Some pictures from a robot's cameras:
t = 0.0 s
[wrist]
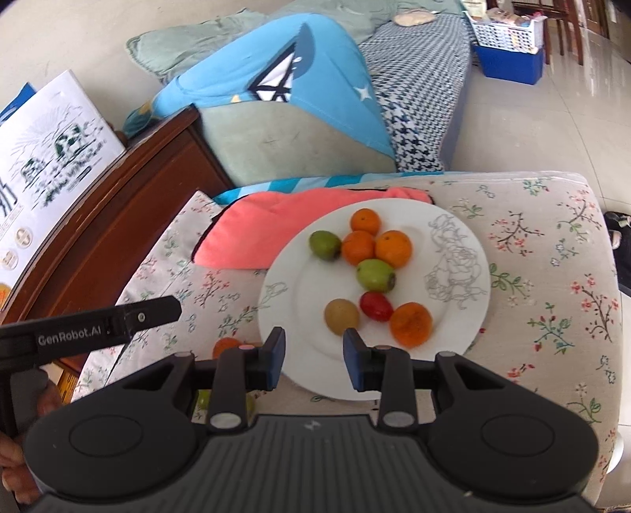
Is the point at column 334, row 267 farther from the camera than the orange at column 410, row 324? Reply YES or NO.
YES

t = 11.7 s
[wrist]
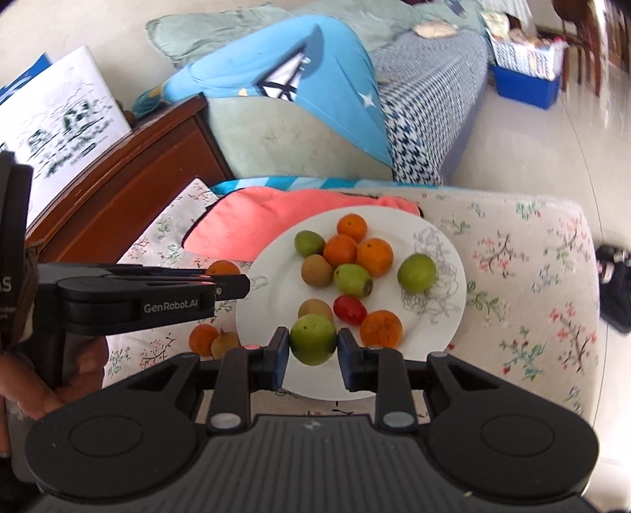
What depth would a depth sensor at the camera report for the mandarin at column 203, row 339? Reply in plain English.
The mandarin at column 203, row 339 has a depth from the camera of 24.9 cm.

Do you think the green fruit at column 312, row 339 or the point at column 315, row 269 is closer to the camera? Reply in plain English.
In the comparison between the green fruit at column 312, row 339 and the point at column 315, row 269, the closer to the camera is the green fruit at column 312, row 339.

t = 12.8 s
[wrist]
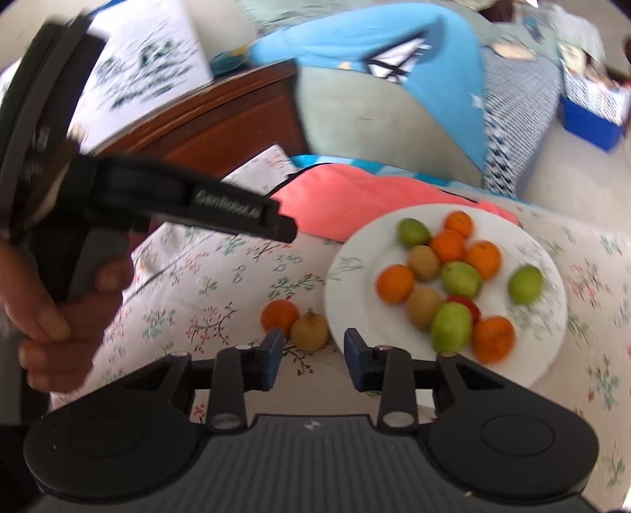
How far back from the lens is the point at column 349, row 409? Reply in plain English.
The point at column 349, row 409 sits 17.7 cm from the camera.

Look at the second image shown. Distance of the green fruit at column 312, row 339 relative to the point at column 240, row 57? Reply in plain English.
The distance separating the point at column 240, row 57 and the green fruit at column 312, row 339 is roughly 40.3 cm.

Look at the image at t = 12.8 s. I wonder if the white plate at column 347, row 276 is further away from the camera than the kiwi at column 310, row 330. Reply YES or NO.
YES

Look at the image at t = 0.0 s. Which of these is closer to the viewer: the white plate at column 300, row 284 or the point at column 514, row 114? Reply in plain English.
Of the white plate at column 300, row 284 and the point at column 514, row 114, the camera is closer to the white plate at column 300, row 284.

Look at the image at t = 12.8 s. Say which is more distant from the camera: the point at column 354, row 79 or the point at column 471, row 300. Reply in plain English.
Of the point at column 354, row 79 and the point at column 471, row 300, the camera is farther from the point at column 354, row 79.

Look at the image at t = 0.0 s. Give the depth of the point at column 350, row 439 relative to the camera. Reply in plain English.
Along the camera's viewing axis, the point at column 350, row 439 is 5.1 cm out.

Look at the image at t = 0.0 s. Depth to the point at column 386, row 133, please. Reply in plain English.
Relative to the camera, the point at column 386, row 133 sits at a depth of 35.8 cm.

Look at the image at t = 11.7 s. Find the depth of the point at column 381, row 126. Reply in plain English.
The depth at the point at column 381, row 126 is 35.1 cm.

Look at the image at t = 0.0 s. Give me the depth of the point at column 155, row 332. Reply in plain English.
Looking through the camera, the point at column 155, row 332 is about 34.1 cm away.

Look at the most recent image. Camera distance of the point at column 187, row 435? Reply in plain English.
The distance from the camera to the point at column 187, row 435 is 4.8 cm.

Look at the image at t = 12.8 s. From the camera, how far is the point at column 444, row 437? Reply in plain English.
The point at column 444, row 437 lies at roughly 4.8 cm from the camera.

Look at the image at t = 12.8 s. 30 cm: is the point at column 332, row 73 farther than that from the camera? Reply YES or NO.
YES

